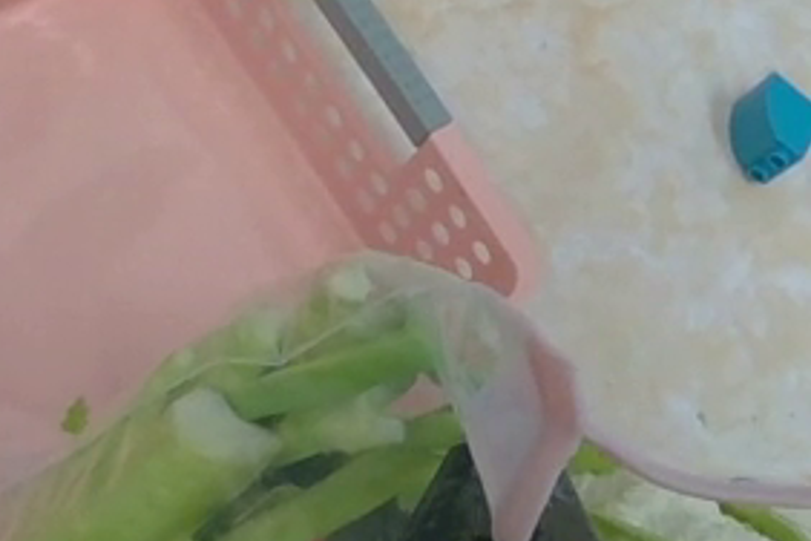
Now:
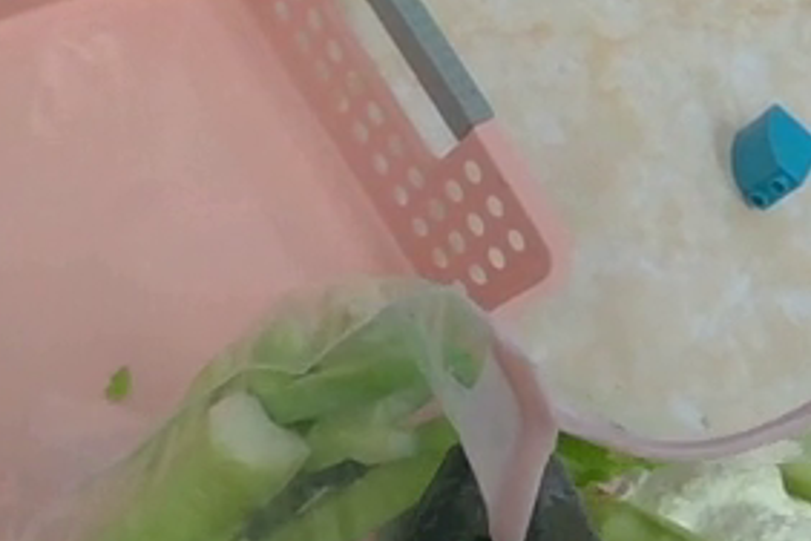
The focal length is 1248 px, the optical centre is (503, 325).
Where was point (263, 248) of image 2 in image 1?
[224, 262]
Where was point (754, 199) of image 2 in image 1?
[754, 174]
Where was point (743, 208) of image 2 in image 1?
[742, 183]
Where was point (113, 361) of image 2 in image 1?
[69, 384]
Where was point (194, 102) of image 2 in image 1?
[146, 110]
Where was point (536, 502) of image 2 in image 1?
on the gripper
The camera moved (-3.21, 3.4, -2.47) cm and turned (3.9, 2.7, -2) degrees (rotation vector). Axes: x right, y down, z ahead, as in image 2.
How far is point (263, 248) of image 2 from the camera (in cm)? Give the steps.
Match in image 1: (224, 262)
Lens distortion: small
With the camera's turn undone = (224, 262) rotated by (-3.9, -2.7, 2) degrees = (163, 336)
Parallax in x = 163 - 263 = -100 px
Pixels from centre = 163 - 503 = -340 px
Depth = (focal length · move right - pixels from centre · move ahead) / parallax = (1248 · (-3.21) - (-340) · (-2.47)) / (-100) = (-4006.08 - 839.8) / (-100) = -4845.88 / (-100) = 48.5 cm
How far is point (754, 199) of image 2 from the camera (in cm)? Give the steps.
Match in image 1: (754, 174)
Lens distortion: small
With the camera's turn undone = (754, 174) rotated by (-3.9, -2.7, 2) degrees = (696, 268)
Parallax in y = 268 - 199 = 69 px
Pixels from centre = 268 - 325 = -57 px
Depth = (focal length · move down - pixels from centre · move ahead) / parallax = (1248 · 3.4 - (-57) · (-2.47)) / 69 = (4243.2 - 140.79) / 69 = 4102.41 / 69 = 59.5 cm
